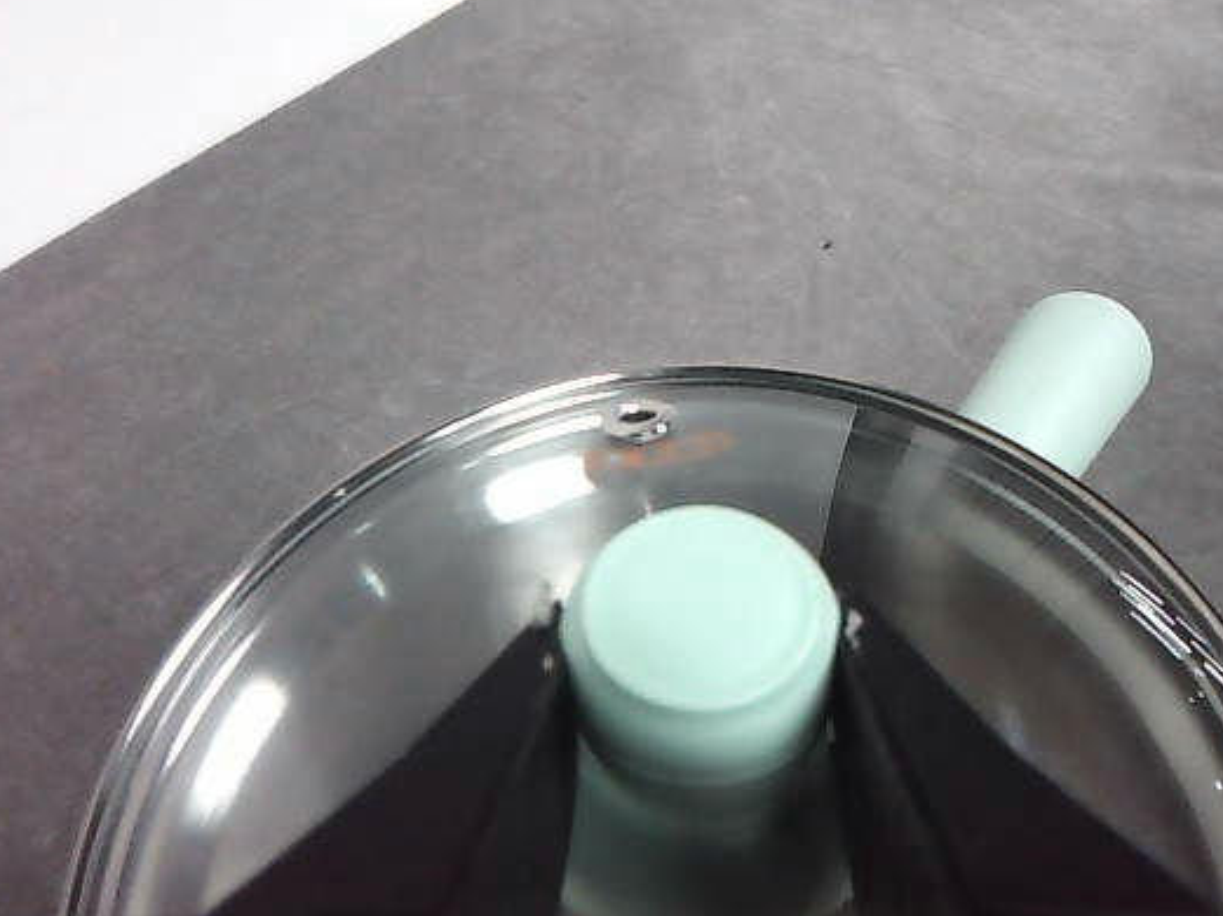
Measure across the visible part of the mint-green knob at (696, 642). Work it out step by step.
Actual size ≈ 3.0 cm
Edges: (674, 783), (718, 508)
Apparent size = √((718 − 674)² + (783 − 508)²) = 278 px
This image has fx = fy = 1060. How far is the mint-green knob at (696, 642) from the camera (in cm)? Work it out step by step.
Depth = focal length × actual size / apparent size = 1060 × 3.0 / 278 = 11.4 cm
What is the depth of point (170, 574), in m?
0.338
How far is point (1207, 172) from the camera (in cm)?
49.0
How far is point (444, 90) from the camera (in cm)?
54.4
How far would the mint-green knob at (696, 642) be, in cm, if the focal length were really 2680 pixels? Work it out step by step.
Depth = focal length × actual size / apparent size = 2680 × 3.0 / 278 = 28.9 cm
